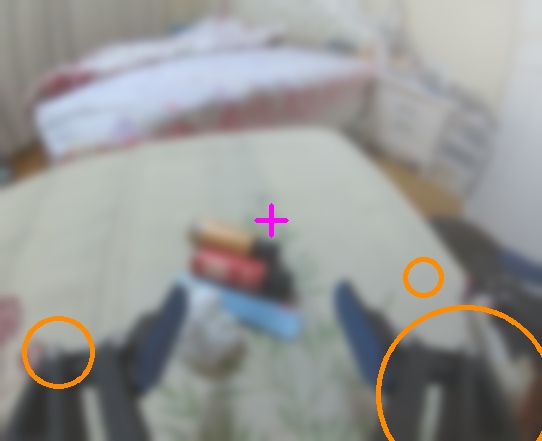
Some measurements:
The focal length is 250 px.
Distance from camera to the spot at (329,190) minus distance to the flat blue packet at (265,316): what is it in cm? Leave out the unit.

10.5

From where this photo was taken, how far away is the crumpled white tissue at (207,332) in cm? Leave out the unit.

12.2

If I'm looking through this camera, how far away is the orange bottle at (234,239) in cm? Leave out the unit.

18.2

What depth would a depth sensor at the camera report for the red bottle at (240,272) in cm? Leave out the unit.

16.2

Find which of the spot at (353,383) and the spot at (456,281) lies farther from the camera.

spot at (456,281)

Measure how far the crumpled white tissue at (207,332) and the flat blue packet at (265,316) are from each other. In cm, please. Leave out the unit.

4.6

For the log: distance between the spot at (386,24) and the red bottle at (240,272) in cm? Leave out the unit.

199.3

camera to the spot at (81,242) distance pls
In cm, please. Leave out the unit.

19.0

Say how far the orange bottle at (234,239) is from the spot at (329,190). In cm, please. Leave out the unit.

12.8

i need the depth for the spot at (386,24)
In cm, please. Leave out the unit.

125.8

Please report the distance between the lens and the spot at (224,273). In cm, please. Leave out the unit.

16.3

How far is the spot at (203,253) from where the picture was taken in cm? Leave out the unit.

16.9

